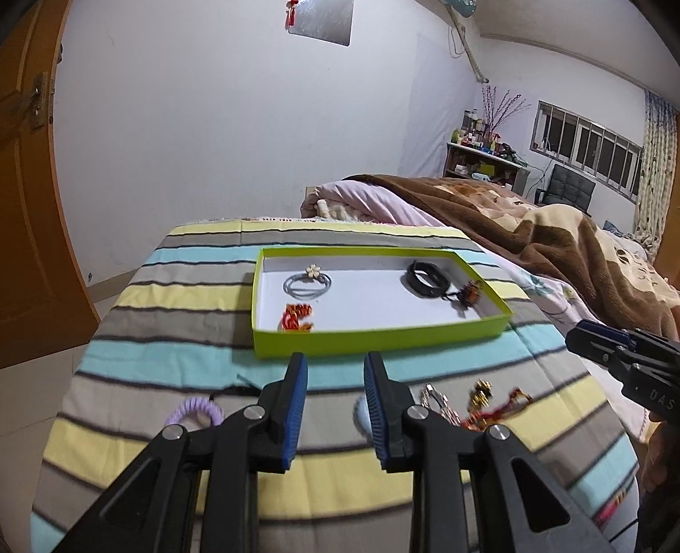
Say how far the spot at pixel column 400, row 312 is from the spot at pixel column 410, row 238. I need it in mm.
Around 222 millimeters.
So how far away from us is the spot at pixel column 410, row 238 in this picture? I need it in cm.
48.7 centimeters from the camera.
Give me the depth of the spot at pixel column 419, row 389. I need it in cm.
Approximately 21.7 centimeters.
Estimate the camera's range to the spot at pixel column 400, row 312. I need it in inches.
The depth is 12.0 inches.
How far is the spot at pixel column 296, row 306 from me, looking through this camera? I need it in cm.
Looks like 28.0 centimeters.
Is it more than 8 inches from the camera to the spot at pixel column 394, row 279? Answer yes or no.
yes
